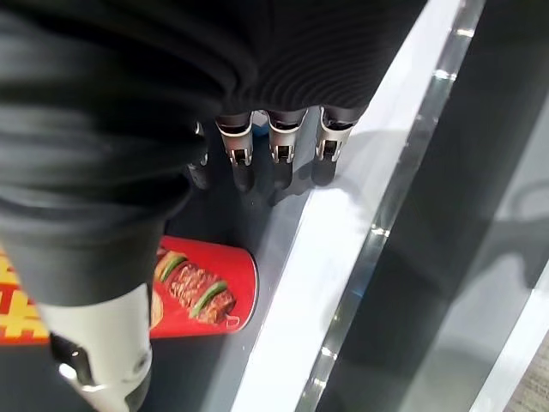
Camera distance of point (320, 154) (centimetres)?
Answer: Looks like 13.0 cm.
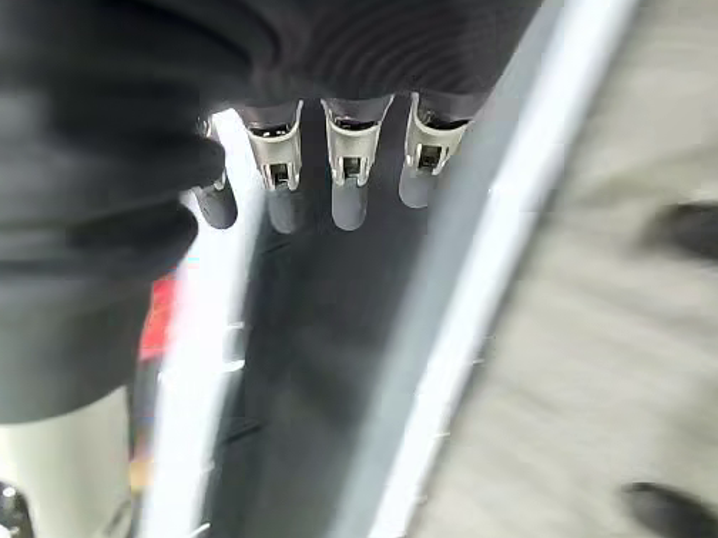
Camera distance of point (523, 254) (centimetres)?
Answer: Looks like 66.6 cm.
